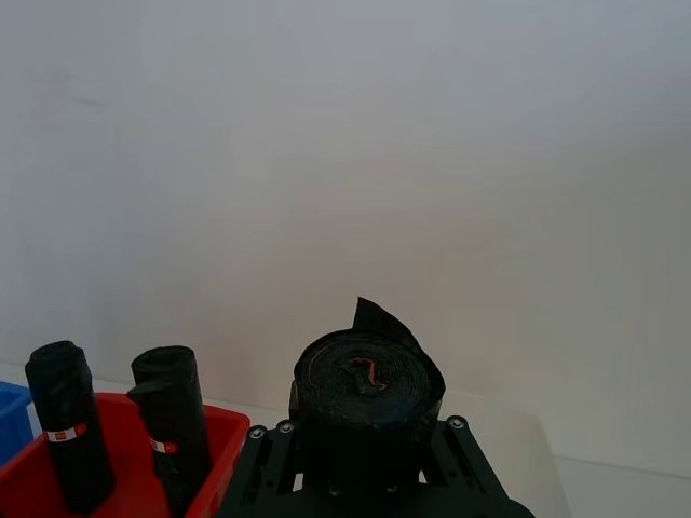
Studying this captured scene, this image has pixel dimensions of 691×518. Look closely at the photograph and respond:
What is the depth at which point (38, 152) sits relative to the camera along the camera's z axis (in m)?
0.463

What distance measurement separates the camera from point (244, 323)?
1.596ft

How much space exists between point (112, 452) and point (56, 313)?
0.680 feet

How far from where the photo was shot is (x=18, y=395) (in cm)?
42.6

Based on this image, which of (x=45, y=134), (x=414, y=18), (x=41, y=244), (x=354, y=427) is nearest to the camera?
(x=354, y=427)

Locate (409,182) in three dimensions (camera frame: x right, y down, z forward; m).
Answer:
(0.061, -0.071, 0.393)

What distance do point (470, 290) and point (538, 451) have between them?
0.150 meters

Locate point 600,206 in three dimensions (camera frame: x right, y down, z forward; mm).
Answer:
(222, -46, 365)

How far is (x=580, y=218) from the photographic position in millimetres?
372

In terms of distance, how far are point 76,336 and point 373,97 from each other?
0.477 metres

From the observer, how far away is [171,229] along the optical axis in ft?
1.520

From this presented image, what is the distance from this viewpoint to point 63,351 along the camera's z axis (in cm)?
34.1

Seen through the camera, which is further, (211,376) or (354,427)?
(211,376)

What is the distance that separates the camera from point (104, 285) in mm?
508

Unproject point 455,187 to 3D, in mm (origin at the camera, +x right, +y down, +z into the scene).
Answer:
(101, -66, 386)

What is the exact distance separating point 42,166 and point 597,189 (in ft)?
1.851

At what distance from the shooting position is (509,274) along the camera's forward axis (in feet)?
1.321

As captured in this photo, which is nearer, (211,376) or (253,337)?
(253,337)

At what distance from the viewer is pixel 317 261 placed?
0.440 m

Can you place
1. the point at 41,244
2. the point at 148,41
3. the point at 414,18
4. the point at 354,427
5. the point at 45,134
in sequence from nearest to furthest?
the point at 354,427 < the point at 414,18 < the point at 148,41 < the point at 45,134 < the point at 41,244

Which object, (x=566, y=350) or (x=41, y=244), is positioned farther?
(x=41, y=244)

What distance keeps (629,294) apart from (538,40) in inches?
9.33

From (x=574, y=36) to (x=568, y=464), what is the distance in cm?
42.0
